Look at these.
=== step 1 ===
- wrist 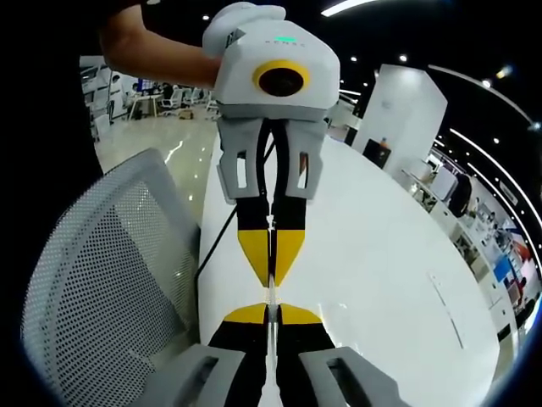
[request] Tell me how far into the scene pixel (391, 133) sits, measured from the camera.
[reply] ~204.1 cm
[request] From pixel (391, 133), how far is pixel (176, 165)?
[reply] ~307.5 cm
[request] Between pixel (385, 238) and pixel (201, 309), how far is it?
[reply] ~48.8 cm
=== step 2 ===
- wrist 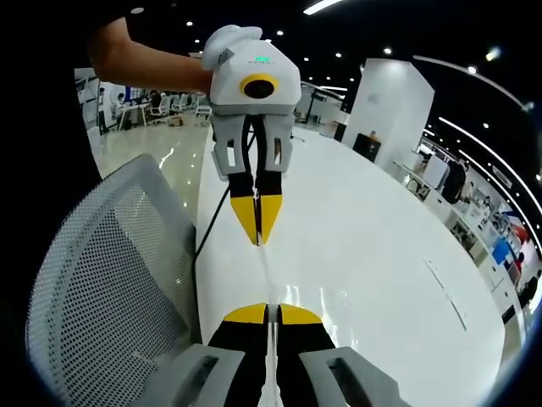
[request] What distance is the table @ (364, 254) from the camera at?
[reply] ~35.4 cm
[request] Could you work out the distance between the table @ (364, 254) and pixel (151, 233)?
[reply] ~40.7 cm
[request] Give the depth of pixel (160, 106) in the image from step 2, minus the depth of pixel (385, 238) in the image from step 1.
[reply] 319.4 cm
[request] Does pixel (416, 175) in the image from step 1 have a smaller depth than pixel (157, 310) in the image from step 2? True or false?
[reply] false
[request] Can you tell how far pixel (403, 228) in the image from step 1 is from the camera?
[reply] ~52.9 cm
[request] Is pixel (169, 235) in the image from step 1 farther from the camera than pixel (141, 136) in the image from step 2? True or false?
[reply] false
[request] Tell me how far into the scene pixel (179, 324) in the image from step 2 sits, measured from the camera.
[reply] ~18.2 cm
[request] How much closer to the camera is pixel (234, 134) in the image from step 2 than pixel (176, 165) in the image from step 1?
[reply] 182.2 cm
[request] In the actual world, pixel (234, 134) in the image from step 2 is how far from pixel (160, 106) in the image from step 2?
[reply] ~554.3 cm
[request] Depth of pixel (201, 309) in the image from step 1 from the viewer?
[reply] ~19.5 cm
